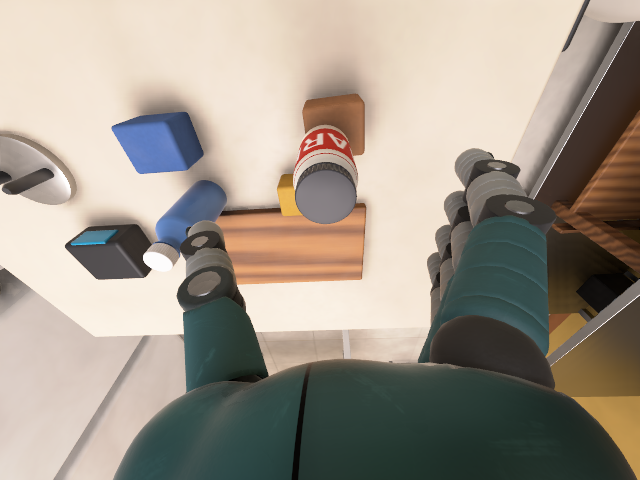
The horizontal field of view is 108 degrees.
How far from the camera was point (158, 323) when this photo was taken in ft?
2.108

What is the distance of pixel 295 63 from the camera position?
0.280 m

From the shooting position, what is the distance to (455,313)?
0.163ft

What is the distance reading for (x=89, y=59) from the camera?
0.279 m

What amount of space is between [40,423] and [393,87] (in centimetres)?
202.1

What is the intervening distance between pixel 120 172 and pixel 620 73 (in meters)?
1.541

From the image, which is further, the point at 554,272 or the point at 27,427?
the point at 554,272

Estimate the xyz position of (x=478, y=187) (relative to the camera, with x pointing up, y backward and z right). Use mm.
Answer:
(20, -89, 60)

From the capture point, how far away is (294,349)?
2.437m

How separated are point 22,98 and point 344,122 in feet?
1.383

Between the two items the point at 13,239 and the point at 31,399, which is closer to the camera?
the point at 13,239

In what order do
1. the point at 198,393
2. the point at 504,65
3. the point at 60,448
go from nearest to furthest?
the point at 198,393 < the point at 504,65 < the point at 60,448

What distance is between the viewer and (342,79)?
11.38 inches

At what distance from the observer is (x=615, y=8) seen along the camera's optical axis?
0.644 m

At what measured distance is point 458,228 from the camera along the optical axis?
107 mm

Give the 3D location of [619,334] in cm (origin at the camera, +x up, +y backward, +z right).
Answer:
(-37.3, -92.1, 118.1)

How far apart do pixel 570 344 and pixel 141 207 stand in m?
1.593

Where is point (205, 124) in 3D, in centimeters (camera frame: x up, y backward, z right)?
(16.0, -32.3, -15.8)

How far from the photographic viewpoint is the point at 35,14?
0.836 ft

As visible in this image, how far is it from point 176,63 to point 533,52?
1.378 ft

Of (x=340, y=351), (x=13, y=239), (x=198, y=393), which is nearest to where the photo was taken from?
(x=198, y=393)

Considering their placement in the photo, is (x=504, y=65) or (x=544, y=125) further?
(x=544, y=125)

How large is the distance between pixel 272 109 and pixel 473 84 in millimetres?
256
